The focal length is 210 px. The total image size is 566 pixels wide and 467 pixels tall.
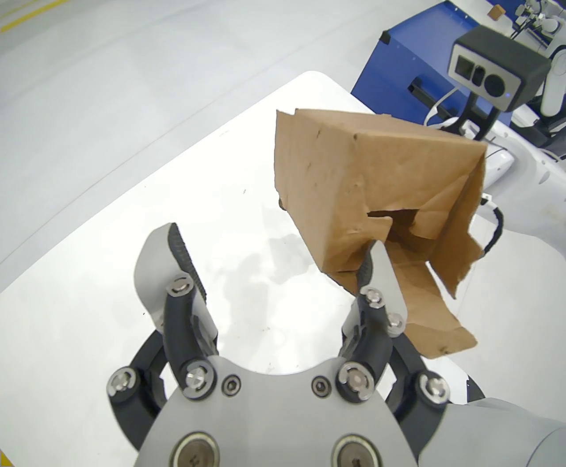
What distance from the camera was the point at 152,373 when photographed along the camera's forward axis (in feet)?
0.24

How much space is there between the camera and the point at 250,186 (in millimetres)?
435

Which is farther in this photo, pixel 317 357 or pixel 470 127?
pixel 317 357

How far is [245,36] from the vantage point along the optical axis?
5.342ft

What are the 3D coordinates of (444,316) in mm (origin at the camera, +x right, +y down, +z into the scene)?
(96, 45, 116)

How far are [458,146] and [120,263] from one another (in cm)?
43.8

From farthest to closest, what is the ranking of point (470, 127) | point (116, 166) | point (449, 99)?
point (116, 166), point (449, 99), point (470, 127)

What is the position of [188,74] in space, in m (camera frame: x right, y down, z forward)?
(-0.597, -1.128, 1.403)

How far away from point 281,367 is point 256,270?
16.6 centimetres

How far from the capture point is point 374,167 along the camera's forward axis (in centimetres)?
9.4

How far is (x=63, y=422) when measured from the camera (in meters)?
0.27

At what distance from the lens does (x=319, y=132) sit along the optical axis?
4.46 inches

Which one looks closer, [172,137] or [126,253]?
[126,253]

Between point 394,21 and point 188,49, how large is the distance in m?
2.39

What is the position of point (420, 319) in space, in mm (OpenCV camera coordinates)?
(81, 45, 114)

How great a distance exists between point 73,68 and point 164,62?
2.009 feet

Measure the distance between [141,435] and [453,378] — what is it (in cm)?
104.1

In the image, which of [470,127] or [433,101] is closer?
[470,127]

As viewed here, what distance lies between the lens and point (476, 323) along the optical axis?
1229mm

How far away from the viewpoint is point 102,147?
1.15 m

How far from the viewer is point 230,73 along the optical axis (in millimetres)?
1469

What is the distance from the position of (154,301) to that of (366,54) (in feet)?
8.62

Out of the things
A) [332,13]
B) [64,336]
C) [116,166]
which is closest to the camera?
[64,336]
